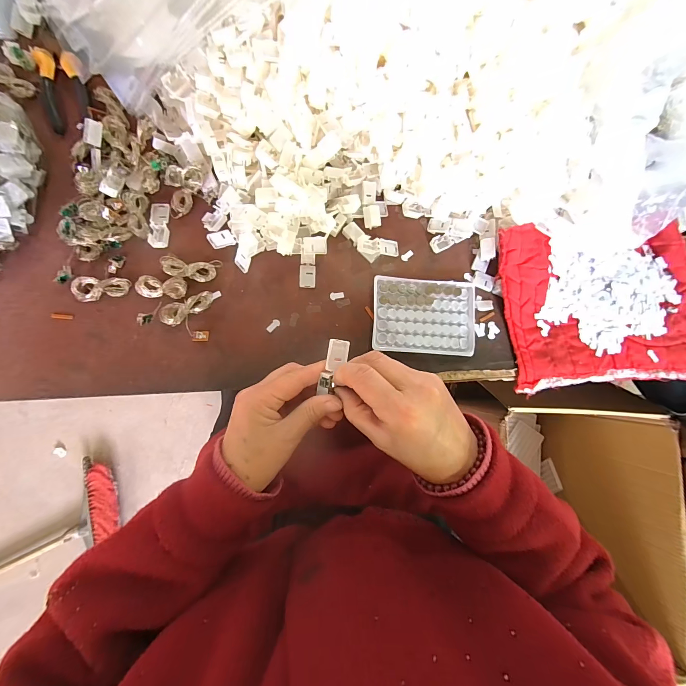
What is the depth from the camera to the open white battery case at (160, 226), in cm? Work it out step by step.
Edge pixels: (161, 203), (157, 248)
True size across the view ~ 5.4 cm
Size in pixels = sqrt((161 - 157)**2 + (248 - 203)**2) = 45 px
Focal length ~ 320 px
Depth = focal length * true size / size in pixels = 320 * 5.4 / 45 = 38.4 cm
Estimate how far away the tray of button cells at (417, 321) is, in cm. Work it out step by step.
Edge pixels: (373, 316), (474, 316)
True size across the view ~ 12.7 cm
Size in pixels = 474 - 373 = 101 px
Depth = focal length * true size / size in pixels = 320 * 12.7 / 101 = 40.2 cm
